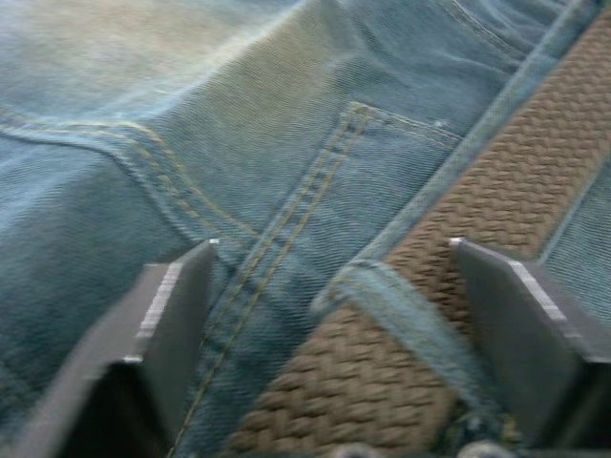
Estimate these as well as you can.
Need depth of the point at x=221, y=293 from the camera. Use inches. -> 4.2 in from the camera.
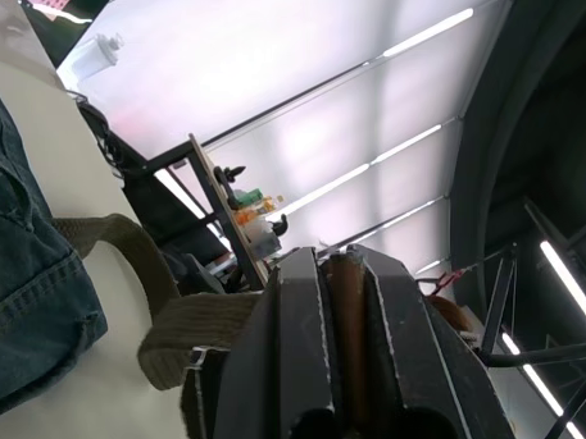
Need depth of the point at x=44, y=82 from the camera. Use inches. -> 20.5 in from the camera.
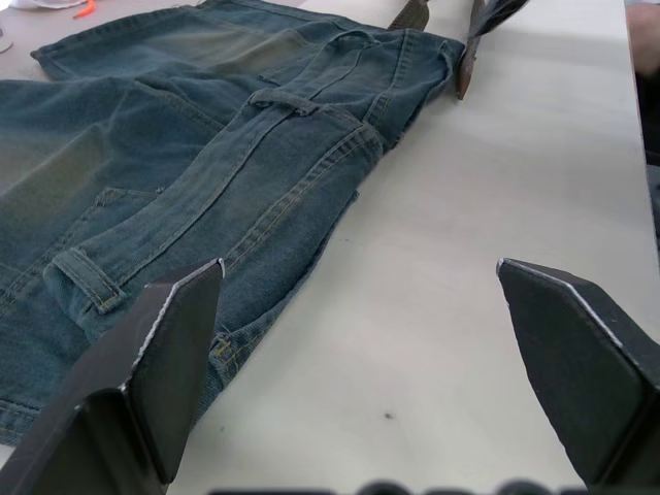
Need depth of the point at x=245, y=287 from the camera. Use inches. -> 8.5 in from the camera.
